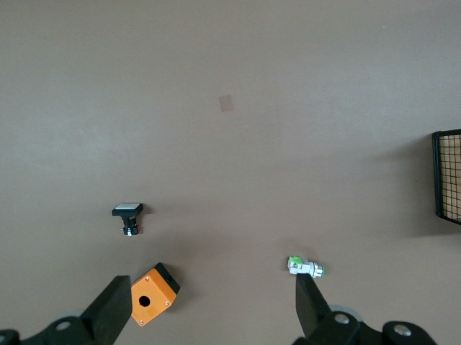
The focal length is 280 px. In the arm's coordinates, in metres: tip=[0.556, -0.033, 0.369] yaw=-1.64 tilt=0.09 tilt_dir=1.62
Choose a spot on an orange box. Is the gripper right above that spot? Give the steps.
Orange box: pixel (153, 294)
Spot straight below the gripper: (245, 188)
Gap right in the image ≈ -0.170 m
Gap up in the image ≈ -0.184 m
Image right, in the arm's axes = (cos(yaw), sin(yaw)) = (cos(-1.64), sin(-1.64)) = (-0.069, -0.998)
Image up, in the arm's axes = (-sin(yaw), cos(yaw)) = (0.998, -0.069)
Move = gap right × image right + gap up × image up = -0.170 × (-0.069, -0.998) + (-0.184) × (0.998, -0.069) = (-0.172, 0.182) m
Target = tip + move = (0.556, -0.033) + (-0.172, 0.182) = (0.384, 0.149) m
Length of the move = √((-0.172)² + 0.182²) = 0.250 m
Lined up (within 0.02 m)? 0.250 ≥ 0.02, so no
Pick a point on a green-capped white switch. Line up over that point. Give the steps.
Green-capped white switch: pixel (305, 267)
Spot straight below the gripper: (245, 188)
Gap right in the image ≈ 0.109 m
Gap up in the image ≈ -0.144 m
Image right, in the arm's axes = (cos(yaw), sin(yaw)) = (cos(-1.64), sin(-1.64)) = (-0.069, -0.998)
Image up, in the arm's axes = (-sin(yaw), cos(yaw)) = (0.998, -0.069)
Move = gap right × image right + gap up × image up = 0.109 × (-0.069, -0.998) + (-0.144) × (0.998, -0.069) = (-0.151, -0.099) m
Target = tip + move = (0.556, -0.033) + (-0.151, -0.099) = (0.405, -0.132) m
Length of the move = √((-0.151)² + (-0.099)²) = 0.181 m
Already lined up (within 0.02 m)? 0.181 ≥ 0.02, so no
